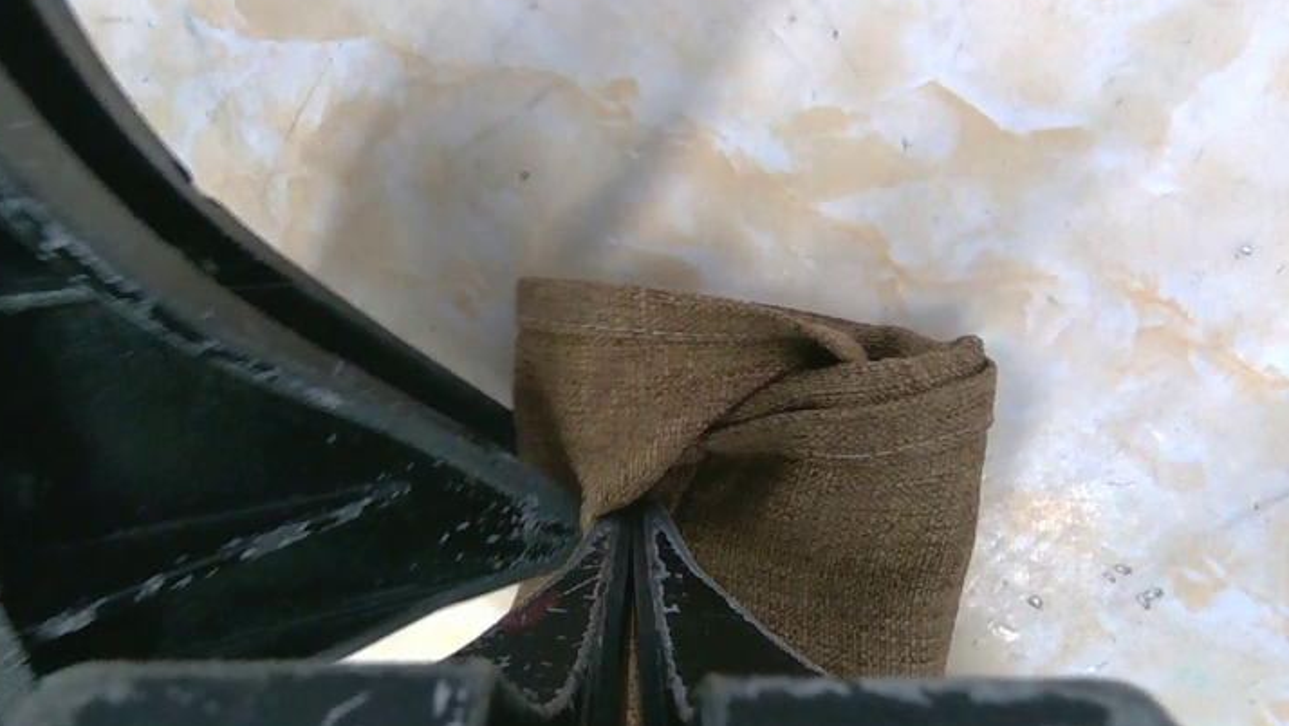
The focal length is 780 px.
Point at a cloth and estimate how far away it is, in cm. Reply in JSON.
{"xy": [795, 421], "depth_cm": 13.1}
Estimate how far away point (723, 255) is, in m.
0.150
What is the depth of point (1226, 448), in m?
0.133
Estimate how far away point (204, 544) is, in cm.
10.2
